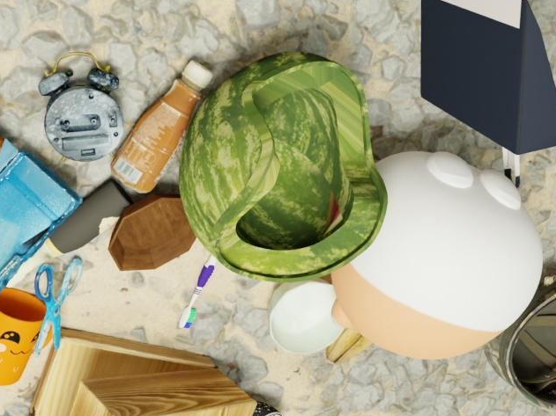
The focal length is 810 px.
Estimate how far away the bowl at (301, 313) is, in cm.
114.1
